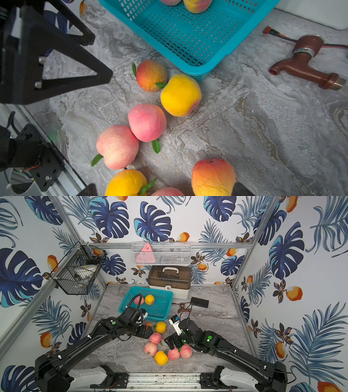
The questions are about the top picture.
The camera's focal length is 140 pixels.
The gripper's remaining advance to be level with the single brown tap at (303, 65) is 20.4 cm.
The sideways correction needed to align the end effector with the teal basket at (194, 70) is 4.3 cm to the right.
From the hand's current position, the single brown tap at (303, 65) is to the right.
